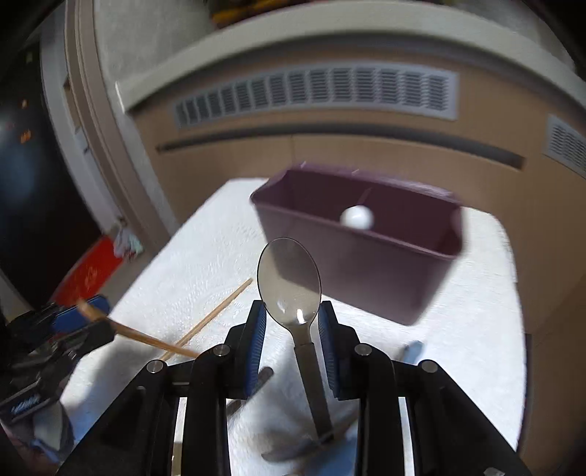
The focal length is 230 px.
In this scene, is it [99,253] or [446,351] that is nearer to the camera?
[446,351]

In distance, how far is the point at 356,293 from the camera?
0.206 metres

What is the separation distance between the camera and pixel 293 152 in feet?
1.323

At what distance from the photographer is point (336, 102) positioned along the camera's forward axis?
304 mm

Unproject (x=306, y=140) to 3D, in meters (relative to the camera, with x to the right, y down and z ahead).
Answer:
(0.027, -0.196, 0.377)

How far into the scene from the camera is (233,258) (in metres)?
0.302

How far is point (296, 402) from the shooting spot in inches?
6.28

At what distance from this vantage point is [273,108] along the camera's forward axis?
1.148 ft

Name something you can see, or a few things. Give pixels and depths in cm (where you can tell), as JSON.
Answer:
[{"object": "chopstick", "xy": [214, 312], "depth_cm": 24.1}, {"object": "metal spoon", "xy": [289, 278], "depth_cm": 14.3}, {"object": "holder", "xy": [366, 263], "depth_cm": 17.2}, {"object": "wooden handle", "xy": [146, 338]}]

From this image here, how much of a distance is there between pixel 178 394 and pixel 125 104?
2.397 ft

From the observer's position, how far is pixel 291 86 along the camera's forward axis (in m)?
0.309

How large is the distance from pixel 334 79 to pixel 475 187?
30.0 cm

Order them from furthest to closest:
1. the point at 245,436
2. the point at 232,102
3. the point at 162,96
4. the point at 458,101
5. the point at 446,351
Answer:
1. the point at 162,96
2. the point at 232,102
3. the point at 458,101
4. the point at 446,351
5. the point at 245,436

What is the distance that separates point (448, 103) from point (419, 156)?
0.355ft

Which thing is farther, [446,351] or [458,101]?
[458,101]

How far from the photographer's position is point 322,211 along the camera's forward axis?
248mm

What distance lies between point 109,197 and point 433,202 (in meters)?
2.009

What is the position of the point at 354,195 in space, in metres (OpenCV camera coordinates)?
(0.063, -0.053, 0.217)
